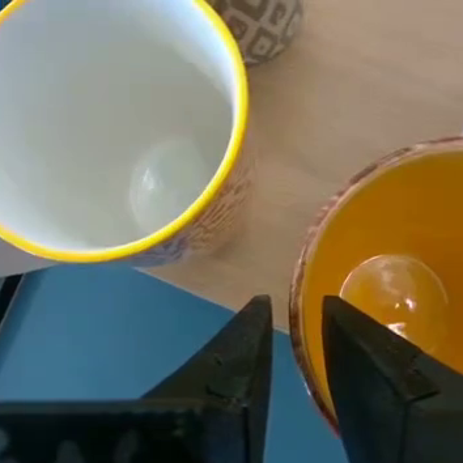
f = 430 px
Q1. If you swept your gaze across the photo from one side edge to the other, which edge, right or left, should you start from to reach the orange-patterned mug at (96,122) as early as possible?
A1. left

Q2. Right or left: which direction should I push the orange-patterned mug to close its gap with the photo's centre line?
A2. right

